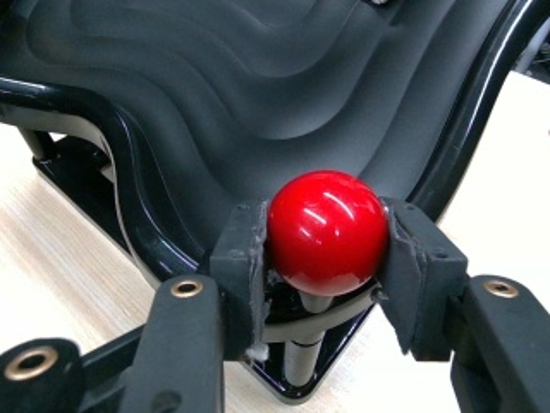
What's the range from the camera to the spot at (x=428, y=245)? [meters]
0.076
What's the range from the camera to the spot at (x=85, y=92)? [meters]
0.156
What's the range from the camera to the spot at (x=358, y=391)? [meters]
0.203
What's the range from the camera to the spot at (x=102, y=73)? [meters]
0.185
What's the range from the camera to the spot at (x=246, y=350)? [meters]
0.075
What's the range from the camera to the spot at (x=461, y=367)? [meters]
0.067
